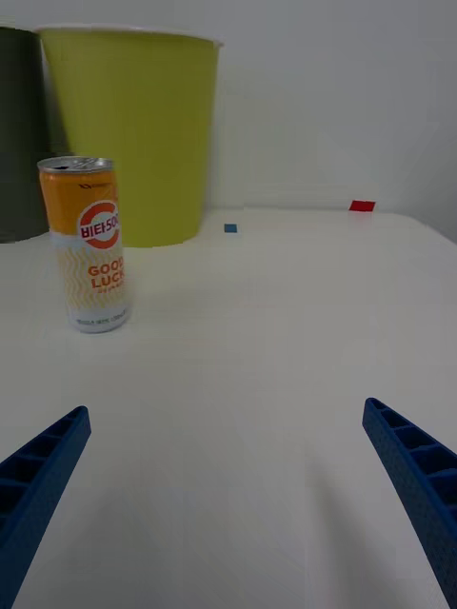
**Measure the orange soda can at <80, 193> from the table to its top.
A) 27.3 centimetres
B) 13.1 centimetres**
B

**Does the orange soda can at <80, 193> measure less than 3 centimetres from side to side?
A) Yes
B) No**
B

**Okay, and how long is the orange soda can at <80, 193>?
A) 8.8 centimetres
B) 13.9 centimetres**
B

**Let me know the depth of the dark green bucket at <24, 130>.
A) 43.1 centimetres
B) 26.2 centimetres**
A

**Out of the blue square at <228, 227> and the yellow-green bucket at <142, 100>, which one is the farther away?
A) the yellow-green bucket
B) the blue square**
B

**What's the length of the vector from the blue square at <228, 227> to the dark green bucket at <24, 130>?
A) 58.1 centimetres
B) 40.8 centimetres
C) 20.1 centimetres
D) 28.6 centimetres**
D

